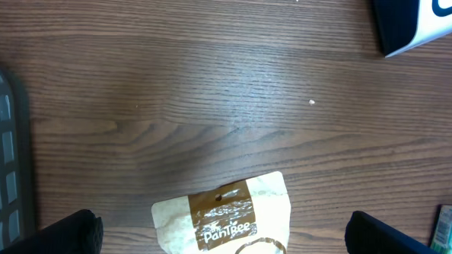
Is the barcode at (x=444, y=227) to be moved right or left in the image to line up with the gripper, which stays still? Left.
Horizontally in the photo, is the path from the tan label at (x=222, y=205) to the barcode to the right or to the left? Right.
